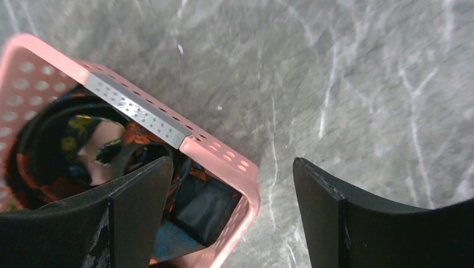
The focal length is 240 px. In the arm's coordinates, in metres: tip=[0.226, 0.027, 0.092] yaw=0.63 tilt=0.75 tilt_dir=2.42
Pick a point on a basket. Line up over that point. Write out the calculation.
Basket: pixel (40, 72)
Going straight down, the gripper lands at: (253, 139)
Gap right in the image ≈ -0.165 m
Gap up in the image ≈ 0.059 m
Image right, in the arm's axes = (cos(yaw), sin(yaw)) = (cos(0.63), sin(0.63)) = (0.808, 0.589)
Image up, in the arm's axes = (-sin(yaw), cos(yaw)) = (-0.589, 0.808)
Move = gap right × image right + gap up × image up = -0.165 × (0.808, 0.589) + 0.059 × (-0.589, 0.808) = (-0.168, -0.050) m
Goal = tip + move = (0.226, 0.027) + (-0.168, -0.050) = (0.058, -0.023) m
Length of the move = √((-0.168)² + (-0.050)²) = 0.175 m
Already lined up (within 0.02 m)? 0.175 ≥ 0.02, so no
